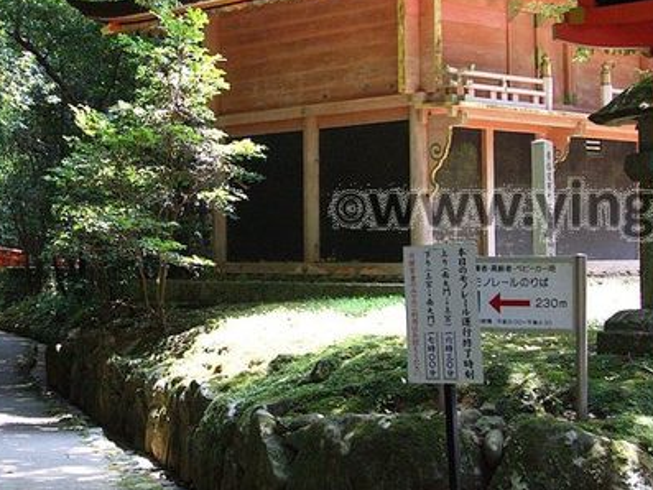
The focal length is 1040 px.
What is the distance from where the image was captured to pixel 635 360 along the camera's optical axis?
28.4ft

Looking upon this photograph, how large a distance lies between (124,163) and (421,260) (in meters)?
9.39

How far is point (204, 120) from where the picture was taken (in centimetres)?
1582

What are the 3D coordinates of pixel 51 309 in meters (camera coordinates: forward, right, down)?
(26.54, -7.17, 1.70)

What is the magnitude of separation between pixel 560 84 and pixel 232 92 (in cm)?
614

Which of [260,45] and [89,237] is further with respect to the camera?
[260,45]

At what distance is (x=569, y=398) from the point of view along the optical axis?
754 cm

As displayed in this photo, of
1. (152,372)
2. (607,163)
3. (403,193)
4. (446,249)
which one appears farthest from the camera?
(607,163)

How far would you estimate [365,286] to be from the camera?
1745 centimetres

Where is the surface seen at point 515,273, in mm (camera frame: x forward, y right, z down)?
(7027, 1211, 180)

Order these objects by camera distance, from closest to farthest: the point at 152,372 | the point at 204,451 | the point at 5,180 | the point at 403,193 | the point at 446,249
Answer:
the point at 446,249 < the point at 204,451 < the point at 152,372 < the point at 403,193 < the point at 5,180

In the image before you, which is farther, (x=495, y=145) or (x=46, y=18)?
(x=46, y=18)

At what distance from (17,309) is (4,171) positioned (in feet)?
15.6

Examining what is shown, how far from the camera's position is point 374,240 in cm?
1814

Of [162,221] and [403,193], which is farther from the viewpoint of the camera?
[403,193]

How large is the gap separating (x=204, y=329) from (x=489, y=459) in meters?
7.79

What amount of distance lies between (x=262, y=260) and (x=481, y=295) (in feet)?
41.4

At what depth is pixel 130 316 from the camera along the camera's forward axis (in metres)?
17.1

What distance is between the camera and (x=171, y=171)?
1502cm

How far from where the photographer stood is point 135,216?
47.3ft

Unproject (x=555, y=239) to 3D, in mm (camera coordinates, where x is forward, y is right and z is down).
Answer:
(20396, 4244, -134)

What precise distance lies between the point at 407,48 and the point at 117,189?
569 cm

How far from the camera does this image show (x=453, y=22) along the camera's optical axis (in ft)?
60.5
